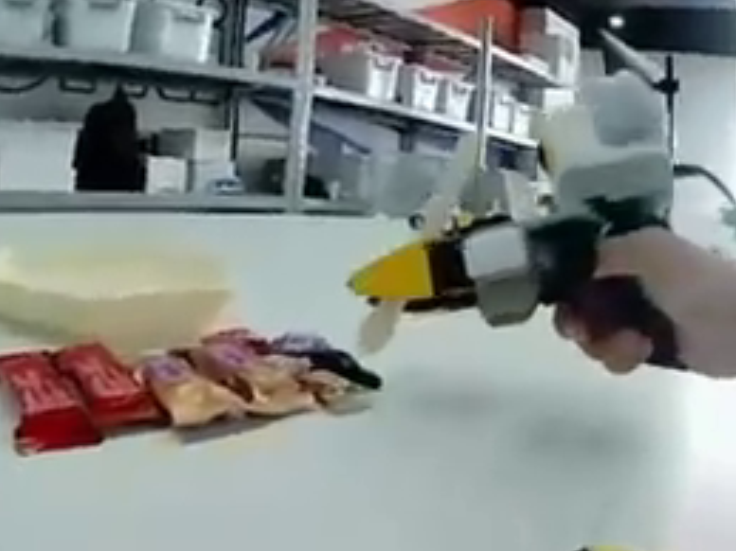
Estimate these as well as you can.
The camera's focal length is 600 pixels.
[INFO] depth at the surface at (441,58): 448 cm
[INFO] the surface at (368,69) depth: 353 cm
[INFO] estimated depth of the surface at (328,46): 383 cm
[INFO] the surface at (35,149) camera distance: 239 cm
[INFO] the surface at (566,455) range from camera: 29 cm
